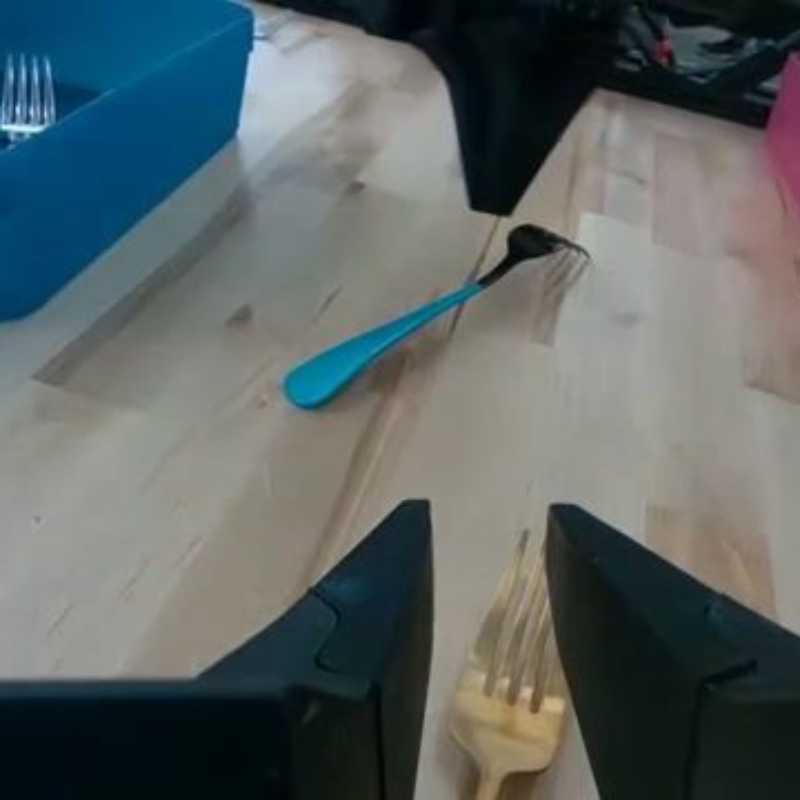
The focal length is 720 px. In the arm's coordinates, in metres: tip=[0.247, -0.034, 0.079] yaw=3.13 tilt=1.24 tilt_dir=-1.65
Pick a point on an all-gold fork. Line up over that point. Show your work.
All-gold fork: at (512, 665)
Where the gripper would land: (393, 791)
Error right in the image: about 0.031 m
Error up in the image: about 0.034 m
Image right, in the arm's axes = (cos(yaw), sin(yaw)) = (cos(3.13), sin(3.13)) = (-1.000, 0.012)
Image up, in the arm's axes = (-sin(yaw), cos(yaw)) = (-0.012, -1.000)
Move = error right * image right + error up * image up = 0.031 * (-1.000, 0.012) + 0.034 * (-0.012, -1.000) = (-0.031, -0.034) m
Target = tip + move = (0.247, -0.034) + (-0.031, -0.034) = (0.216, -0.068) m
Length of the move = sqrt((-0.031)^2 + (-0.034)^2) = 0.046 m
Lined up to begin with (within 0.02 m)? 0.046 >= 0.02, so no
